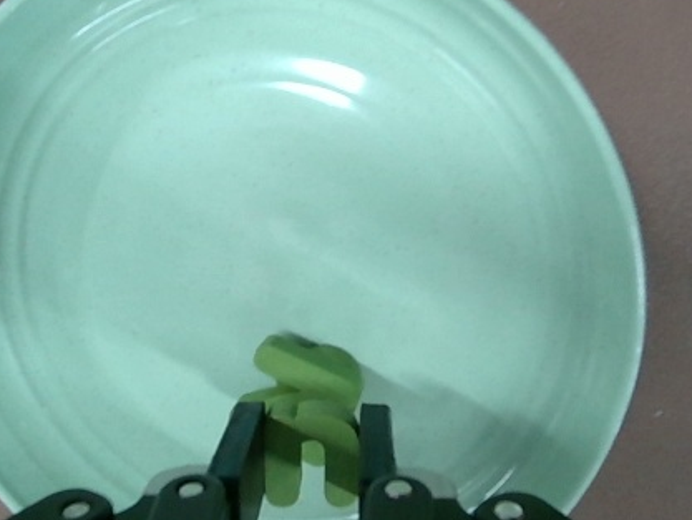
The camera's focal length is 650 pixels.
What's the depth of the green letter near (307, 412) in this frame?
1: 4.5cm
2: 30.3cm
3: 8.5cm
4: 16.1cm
4
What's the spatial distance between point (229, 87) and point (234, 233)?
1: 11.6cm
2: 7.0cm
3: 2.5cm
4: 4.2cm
4
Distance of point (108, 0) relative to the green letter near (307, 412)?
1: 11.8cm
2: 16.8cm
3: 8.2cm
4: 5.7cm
1
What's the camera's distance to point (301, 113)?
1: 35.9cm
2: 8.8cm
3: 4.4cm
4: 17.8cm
4
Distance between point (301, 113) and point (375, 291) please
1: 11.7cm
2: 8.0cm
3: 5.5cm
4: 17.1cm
3
